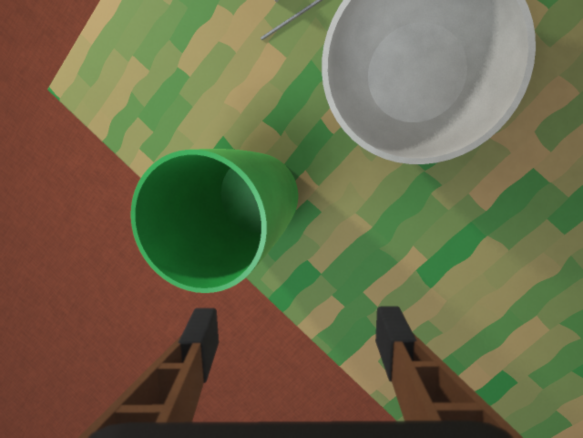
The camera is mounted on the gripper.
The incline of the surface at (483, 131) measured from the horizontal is 80°.
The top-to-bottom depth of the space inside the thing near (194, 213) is 13.1 cm.
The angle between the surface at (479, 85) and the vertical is 43°.
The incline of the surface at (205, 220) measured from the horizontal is 86°.
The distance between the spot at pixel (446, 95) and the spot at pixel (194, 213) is 23.0 cm.
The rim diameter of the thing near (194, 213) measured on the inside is 8.7 cm.
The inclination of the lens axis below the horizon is 73°.
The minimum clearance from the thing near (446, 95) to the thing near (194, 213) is 5.9 cm.
